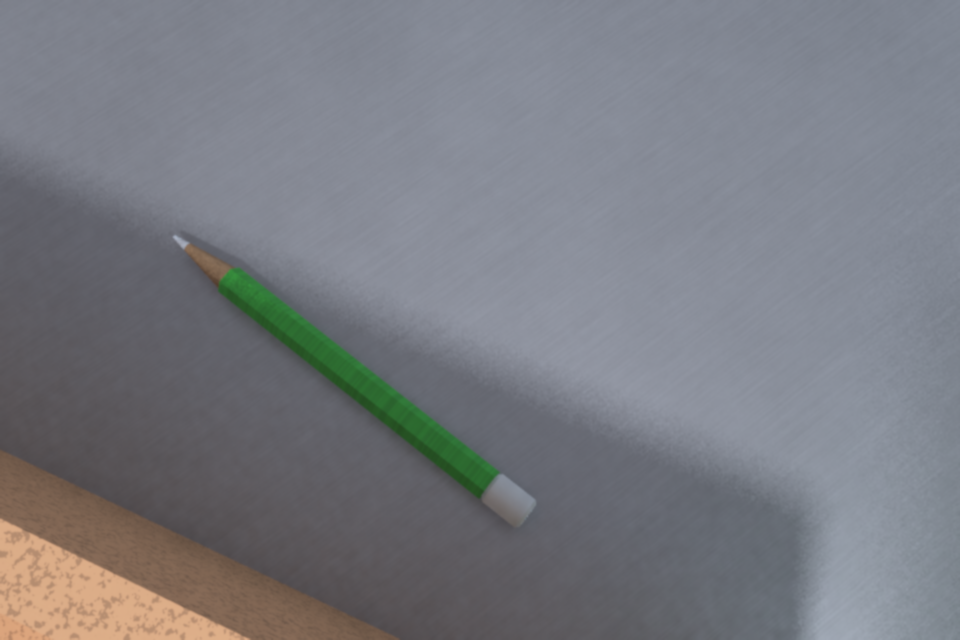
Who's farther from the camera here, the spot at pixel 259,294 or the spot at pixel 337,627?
spot at pixel 259,294

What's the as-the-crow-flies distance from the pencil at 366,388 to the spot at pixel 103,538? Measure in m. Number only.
0.098

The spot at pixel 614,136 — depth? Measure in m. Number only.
0.311

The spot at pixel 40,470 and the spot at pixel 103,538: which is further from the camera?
spot at pixel 40,470

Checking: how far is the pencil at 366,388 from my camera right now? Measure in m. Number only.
0.280

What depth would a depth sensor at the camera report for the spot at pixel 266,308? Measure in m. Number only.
0.287

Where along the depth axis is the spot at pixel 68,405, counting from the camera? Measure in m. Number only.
0.289

